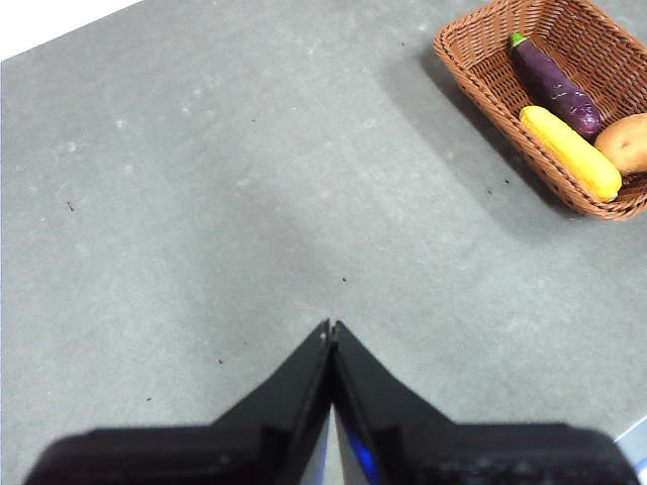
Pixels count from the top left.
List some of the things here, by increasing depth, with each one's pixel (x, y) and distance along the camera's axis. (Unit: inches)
yellow zucchini: [594, 172]; 17.4 in
brown potato: [624, 141]; 17.9 in
purple eggplant: [548, 86]; 20.5 in
brown wicker basket: [606, 61]; 20.9 in

